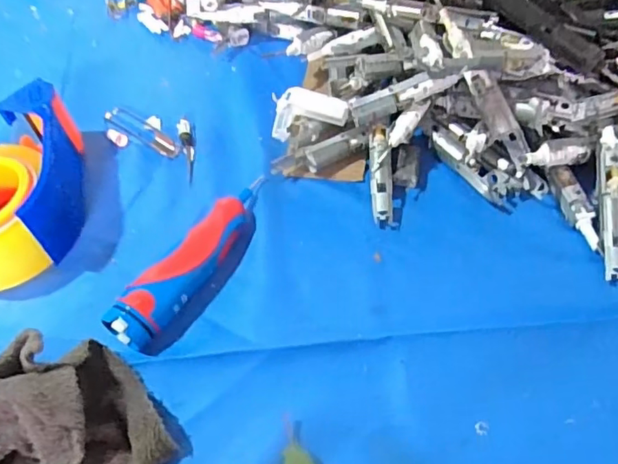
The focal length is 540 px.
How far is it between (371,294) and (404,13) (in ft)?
0.798

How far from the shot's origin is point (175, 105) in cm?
49.8

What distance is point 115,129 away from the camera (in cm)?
47.4

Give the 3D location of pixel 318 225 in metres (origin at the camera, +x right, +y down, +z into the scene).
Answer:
(0.008, -0.005, 0.409)

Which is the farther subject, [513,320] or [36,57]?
[36,57]

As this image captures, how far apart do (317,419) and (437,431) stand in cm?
7.1

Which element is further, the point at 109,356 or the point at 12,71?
the point at 12,71

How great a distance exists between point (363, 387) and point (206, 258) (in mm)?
137

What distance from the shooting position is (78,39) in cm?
56.9

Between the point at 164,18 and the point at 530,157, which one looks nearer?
the point at 530,157

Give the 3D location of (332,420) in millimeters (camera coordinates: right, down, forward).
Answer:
(14, 111, 315)

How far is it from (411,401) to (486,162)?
0.200 m

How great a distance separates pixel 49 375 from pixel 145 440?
0.063 m

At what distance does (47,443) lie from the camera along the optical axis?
29.1 centimetres

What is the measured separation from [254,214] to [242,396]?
0.456 ft

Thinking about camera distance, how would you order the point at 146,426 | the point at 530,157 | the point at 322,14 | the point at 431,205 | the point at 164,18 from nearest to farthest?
the point at 146,426 → the point at 530,157 → the point at 431,205 → the point at 322,14 → the point at 164,18

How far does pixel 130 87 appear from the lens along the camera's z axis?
20.79 inches

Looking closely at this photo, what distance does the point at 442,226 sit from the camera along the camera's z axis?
1.339 ft

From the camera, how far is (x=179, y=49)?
0.557 metres

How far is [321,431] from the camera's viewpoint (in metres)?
0.310

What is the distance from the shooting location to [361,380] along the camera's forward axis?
1.085 feet

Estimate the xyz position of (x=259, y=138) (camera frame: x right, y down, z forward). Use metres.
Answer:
(-0.043, -0.082, 0.465)

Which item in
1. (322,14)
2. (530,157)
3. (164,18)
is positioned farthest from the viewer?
(164,18)
